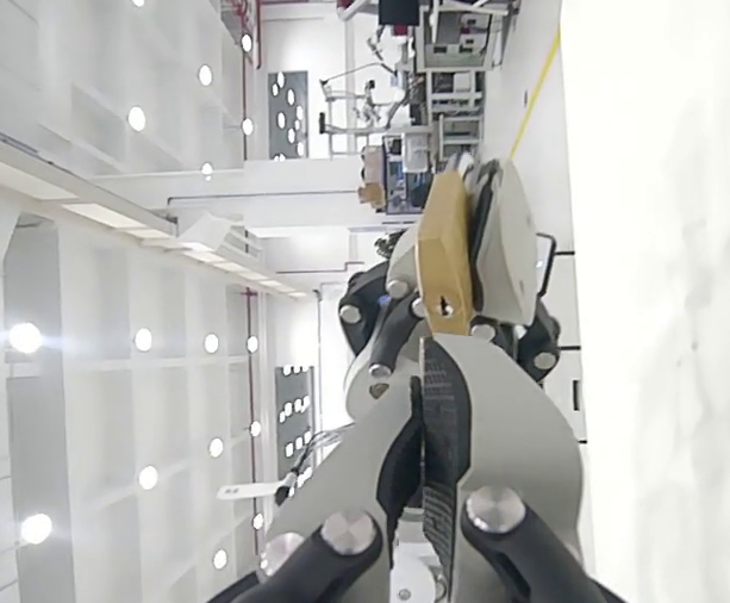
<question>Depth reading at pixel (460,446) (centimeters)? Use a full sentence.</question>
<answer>Looking through the camera, pixel (460,446) is about 10 centimetres away.</answer>
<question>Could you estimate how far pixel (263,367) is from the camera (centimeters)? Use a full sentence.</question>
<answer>Seen from the camera, pixel (263,367) lies at a depth of 617 centimetres.</answer>
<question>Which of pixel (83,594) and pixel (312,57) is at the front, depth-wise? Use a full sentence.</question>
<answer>Looking at pixel (83,594) and pixel (312,57), the camera sits closer to pixel (83,594).</answer>
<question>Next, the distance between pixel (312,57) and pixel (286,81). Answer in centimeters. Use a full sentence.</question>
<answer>The direct distance between pixel (312,57) and pixel (286,81) works out to 36 centimetres.</answer>
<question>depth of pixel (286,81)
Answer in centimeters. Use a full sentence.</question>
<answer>Pixel (286,81) is at a depth of 619 centimetres.</answer>
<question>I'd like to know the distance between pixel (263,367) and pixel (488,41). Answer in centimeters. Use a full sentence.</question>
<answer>From pixel (263,367) to pixel (488,41) it is 382 centimetres.</answer>
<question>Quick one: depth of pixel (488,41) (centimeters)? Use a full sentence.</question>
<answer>Along the camera's viewing axis, pixel (488,41) is 525 centimetres out.</answer>
